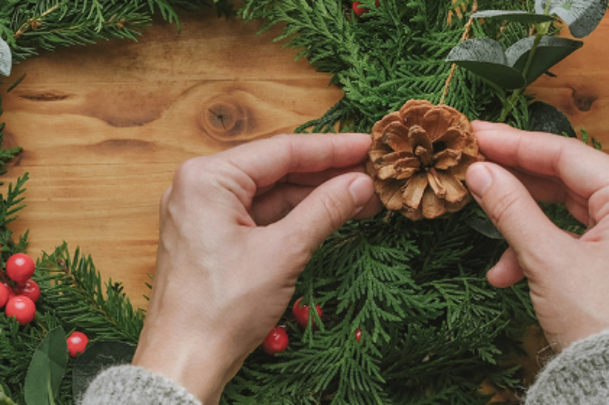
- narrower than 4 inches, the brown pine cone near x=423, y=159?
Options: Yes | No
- Yes
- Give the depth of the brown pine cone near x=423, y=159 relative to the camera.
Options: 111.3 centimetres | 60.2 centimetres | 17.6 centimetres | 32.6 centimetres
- 60.2 centimetres
